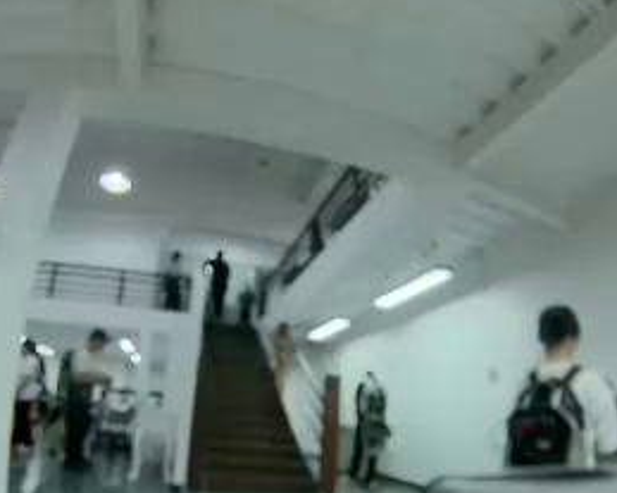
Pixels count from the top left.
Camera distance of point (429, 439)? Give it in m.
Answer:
3.605
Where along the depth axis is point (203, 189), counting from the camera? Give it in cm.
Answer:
746.7
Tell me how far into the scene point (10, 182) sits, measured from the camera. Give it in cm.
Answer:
135.7
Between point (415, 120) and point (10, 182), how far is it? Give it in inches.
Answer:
87.9
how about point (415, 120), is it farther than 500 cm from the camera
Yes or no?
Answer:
No.
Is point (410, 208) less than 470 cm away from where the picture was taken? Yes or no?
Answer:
Yes.
